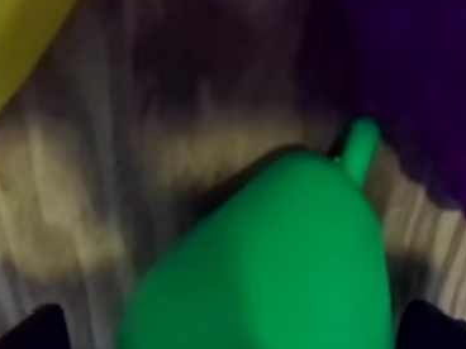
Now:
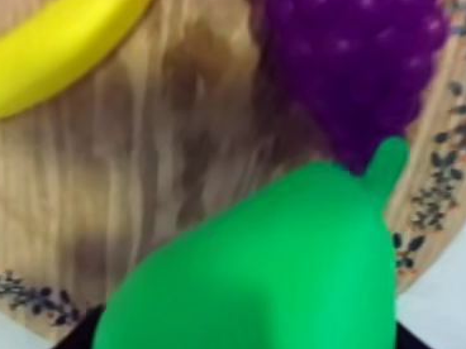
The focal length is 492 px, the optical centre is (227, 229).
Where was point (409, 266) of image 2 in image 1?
out of view
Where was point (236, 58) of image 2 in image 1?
[261, 42]
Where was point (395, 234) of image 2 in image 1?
out of view
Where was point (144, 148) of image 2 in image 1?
[127, 204]
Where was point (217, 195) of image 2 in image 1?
hidden
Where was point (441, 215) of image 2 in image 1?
out of view
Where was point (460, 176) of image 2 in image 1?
out of view
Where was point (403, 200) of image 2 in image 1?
out of view
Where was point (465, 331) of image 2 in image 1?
out of view
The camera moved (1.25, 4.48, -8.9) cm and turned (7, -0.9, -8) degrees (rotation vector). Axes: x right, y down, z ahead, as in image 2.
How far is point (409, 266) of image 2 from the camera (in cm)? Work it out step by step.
In image 1: out of view, so can't triangulate
Depth by eye ≈ 23.3 cm
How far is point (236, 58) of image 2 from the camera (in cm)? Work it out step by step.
In image 1: (261, 42)
Lens distortion: too large to triangulate
Depth by eye ≈ 21.6 cm
